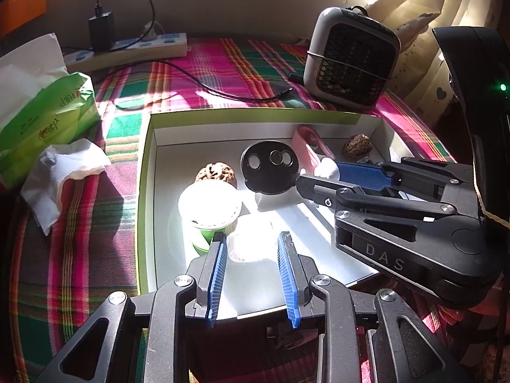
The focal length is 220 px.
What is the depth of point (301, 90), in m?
0.288
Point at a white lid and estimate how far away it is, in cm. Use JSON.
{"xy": [210, 205], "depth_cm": 11.5}
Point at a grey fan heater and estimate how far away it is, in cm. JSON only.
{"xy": [350, 57], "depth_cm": 22.3}
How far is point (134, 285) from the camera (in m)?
0.111
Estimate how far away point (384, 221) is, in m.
0.083
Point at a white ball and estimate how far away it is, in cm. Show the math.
Location: (327, 167)
Opposite edges: (317, 166), (339, 171)
Span in the image = √((339 − 317)² + (171 − 166)²) = 23 px
True span ≈ 1.7 cm
Depth = focal length × true span ÷ span in the image = 220 × 1.7 ÷ 23 = 16.3 cm
